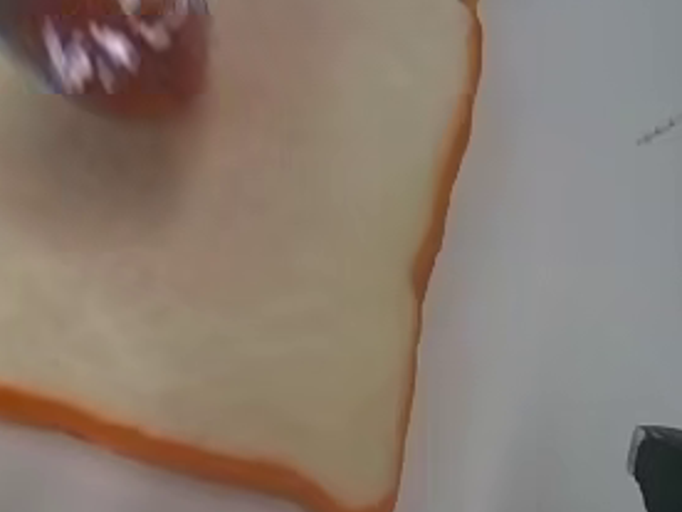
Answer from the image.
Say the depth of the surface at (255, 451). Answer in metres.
0.143m
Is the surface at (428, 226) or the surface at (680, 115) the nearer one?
the surface at (428, 226)
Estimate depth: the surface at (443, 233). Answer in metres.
0.172m
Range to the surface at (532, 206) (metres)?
0.180m
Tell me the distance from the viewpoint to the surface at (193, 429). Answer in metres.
0.146m
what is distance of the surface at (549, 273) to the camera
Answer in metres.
0.172m
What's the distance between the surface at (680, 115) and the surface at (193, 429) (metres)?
0.109m
